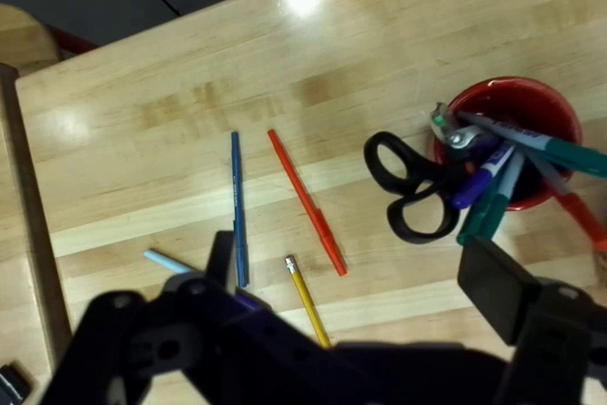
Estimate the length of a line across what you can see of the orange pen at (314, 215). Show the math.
Real size ≈ 15.4 cm
Opposite edges: (271, 129), (345, 274)
Size in pixels = √((345 - 271)² + (274 - 129)²) = 163 px
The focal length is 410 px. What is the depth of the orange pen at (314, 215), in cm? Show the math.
Distance from the camera = focal length × real size / size in pixels = 410 × 15.4 / 163 = 38.7 cm
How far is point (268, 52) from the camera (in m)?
0.396
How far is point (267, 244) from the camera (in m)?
0.405
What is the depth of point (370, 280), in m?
0.385
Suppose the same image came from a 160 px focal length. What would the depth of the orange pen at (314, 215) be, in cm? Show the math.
Distance from the camera = focal length × real size / size in pixels = 160 × 15.4 / 163 = 15.1 cm
